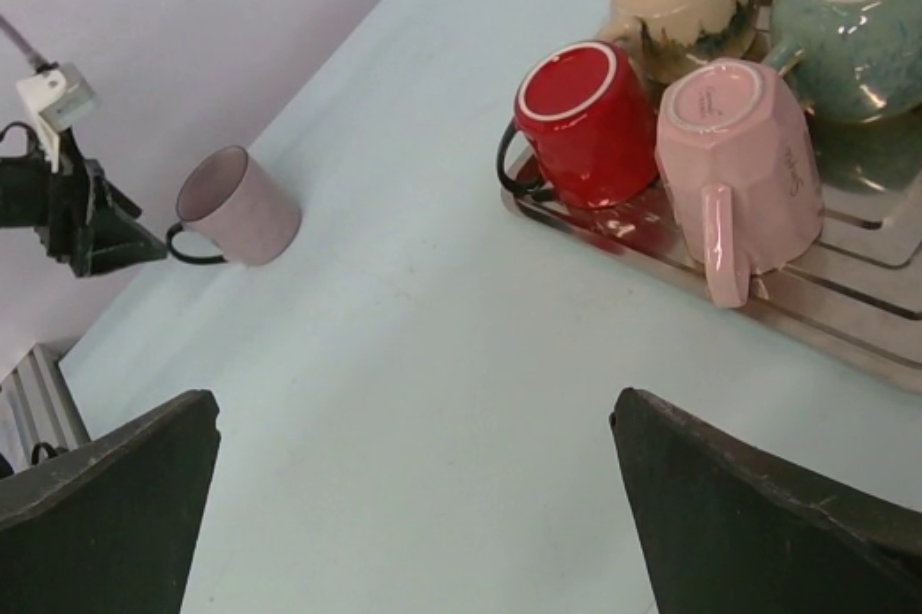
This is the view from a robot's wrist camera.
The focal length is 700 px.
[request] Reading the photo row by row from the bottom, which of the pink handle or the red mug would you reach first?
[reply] the pink handle
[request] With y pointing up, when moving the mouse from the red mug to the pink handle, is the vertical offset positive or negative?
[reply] negative
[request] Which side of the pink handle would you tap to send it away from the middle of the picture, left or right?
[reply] left
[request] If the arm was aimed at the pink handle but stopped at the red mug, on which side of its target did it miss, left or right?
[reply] left
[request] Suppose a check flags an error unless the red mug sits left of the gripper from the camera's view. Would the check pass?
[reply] no
